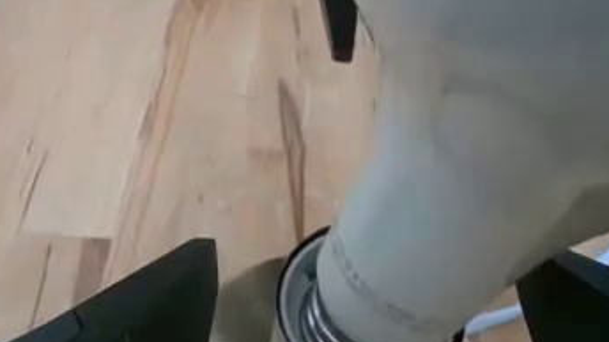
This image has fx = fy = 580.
[request] From the surface at (572, 293), how far is the surface at (43, 273), in centimetres?
[reply] 17.7
[request] I need to know which is nearer the camera, the surface at (140, 147) or the surface at (87, 273).
[reply] surface at (87, 273)
[request] Depth-wise, the surface at (572, 293) or the surface at (43, 273): which comes first?
[reply] surface at (572, 293)
[request] Give the depth of the surface at (590, 321) relative to the camera. Give it in centimetres.
[reply] 8.2
[request] Looking at this photo, what's the depth of the surface at (524, 279), in centimetres?
[reply] 10.3
[request] What is the distance between the camera and the surface at (30, 295), in centimetres?
[reply] 19.8
[request] Roughly how far is the surface at (30, 295) from the surface at (590, 321) in the actual scene, in centimetres?
[reply] 17.9
[request] Tell me the distance between the surface at (87, 273) and the surface at (140, 147). Give it in centimetres.
[reply] 5.9
